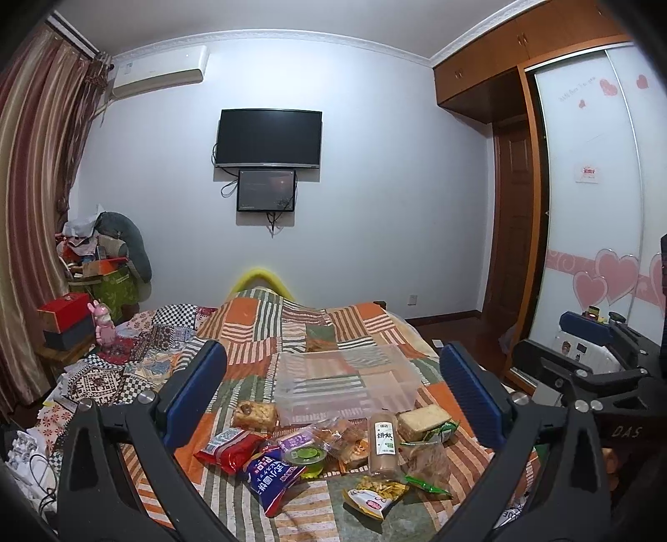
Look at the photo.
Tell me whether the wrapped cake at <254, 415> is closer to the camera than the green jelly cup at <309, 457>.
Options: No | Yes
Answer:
No
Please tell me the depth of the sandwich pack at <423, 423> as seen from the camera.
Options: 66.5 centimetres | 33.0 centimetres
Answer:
33.0 centimetres
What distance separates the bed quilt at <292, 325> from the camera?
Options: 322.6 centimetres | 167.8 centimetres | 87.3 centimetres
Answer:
87.3 centimetres
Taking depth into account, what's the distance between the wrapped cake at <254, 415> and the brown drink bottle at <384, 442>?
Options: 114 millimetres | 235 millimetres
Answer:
235 millimetres
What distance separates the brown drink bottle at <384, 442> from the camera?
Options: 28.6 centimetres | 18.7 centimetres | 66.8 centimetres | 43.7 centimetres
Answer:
28.6 centimetres
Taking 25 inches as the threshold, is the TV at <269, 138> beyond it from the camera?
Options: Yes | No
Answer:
Yes
